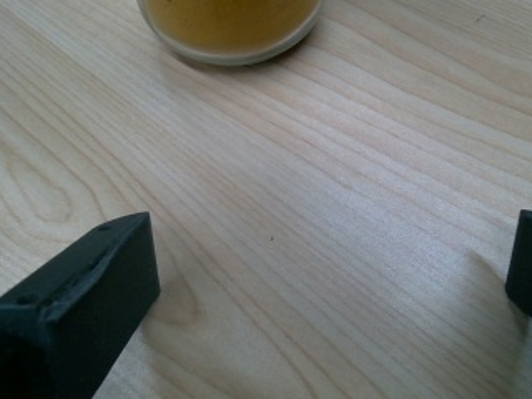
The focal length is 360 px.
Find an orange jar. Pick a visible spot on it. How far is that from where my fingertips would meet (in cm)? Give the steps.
Where the fingertips would meet: at (325, 227), depth ≈ 11.2 cm
Orange jar: at (231, 29), depth ≈ 10.6 cm
Forward = object depth − fingertip depth = 10.6 − 11.2 = -0.6 cm
Right of the fingertips ≈ -2.8 cm
Down from the fingertips ≈ -5.9 cm
Straight-line distance = √(forward² + right² + down²) = √((-0.6)² + (-2.8)² + (-5.9)²) = 6.6 cm
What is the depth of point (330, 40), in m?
0.131
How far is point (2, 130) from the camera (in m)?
0.116
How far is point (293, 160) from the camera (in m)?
0.109
